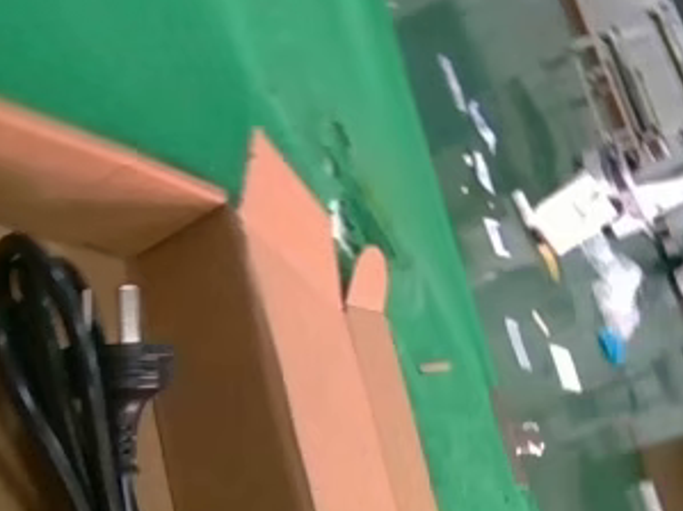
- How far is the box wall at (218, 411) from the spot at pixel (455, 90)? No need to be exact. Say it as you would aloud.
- three thousand six hundred eighty-seven millimetres
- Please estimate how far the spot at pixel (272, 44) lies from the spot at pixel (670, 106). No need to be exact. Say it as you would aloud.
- six thousand three hundred forty-four millimetres
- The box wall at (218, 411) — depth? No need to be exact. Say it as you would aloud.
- three hundred ten millimetres
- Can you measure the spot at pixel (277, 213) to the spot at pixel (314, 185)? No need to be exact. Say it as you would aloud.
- one hundred thirty-eight millimetres
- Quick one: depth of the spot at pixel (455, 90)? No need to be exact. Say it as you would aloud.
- three thousand eight hundred eighty millimetres
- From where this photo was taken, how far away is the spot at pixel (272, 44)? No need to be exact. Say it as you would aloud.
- five hundred forty millimetres
